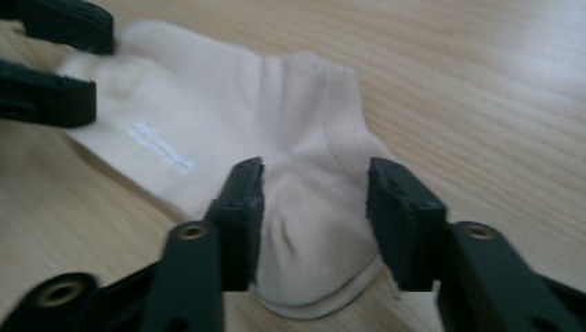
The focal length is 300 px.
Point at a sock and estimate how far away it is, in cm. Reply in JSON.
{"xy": [208, 105], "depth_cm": 14.1}
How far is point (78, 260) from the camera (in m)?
0.12
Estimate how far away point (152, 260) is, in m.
0.12
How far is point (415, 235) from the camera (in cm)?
6.9
